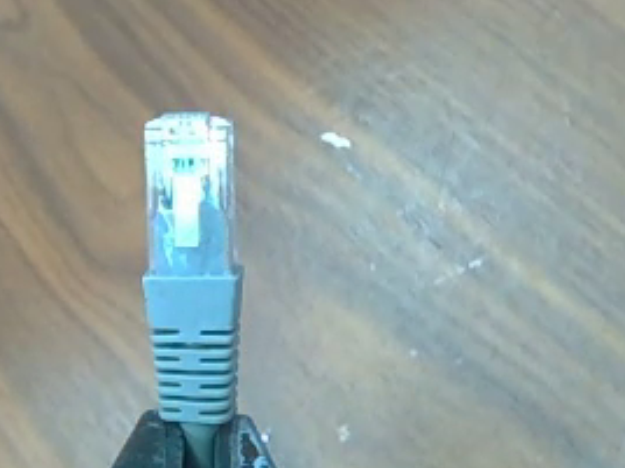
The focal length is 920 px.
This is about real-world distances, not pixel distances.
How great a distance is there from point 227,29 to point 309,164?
0.06 meters

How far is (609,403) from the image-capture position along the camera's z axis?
233 mm

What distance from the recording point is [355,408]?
0.814 ft

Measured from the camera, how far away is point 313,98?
280 millimetres

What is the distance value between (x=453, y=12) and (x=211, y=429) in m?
0.18

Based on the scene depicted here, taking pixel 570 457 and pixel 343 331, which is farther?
pixel 343 331

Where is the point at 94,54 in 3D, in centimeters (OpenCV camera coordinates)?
(-7.3, -6.0, 30.7)

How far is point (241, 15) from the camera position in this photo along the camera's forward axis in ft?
0.97

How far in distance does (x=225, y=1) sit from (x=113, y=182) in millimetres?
68

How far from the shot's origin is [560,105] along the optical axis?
0.26 metres

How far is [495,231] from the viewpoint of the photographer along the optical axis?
0.25 m

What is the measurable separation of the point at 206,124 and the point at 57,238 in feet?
0.58

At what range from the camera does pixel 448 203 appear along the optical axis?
0.26 m

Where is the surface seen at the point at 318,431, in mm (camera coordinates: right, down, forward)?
(1, 54, 248)

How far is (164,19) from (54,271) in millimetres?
90

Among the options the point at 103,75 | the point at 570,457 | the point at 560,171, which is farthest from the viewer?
the point at 103,75

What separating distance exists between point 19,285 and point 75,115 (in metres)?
0.06

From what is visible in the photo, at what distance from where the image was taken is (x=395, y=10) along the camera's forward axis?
0.28m

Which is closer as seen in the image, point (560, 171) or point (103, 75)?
point (560, 171)

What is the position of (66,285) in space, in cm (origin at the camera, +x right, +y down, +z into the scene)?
(-7.8, 1.6, 28.3)

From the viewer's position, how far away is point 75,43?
31.1 cm

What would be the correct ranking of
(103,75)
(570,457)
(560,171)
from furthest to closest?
1. (103,75)
2. (560,171)
3. (570,457)
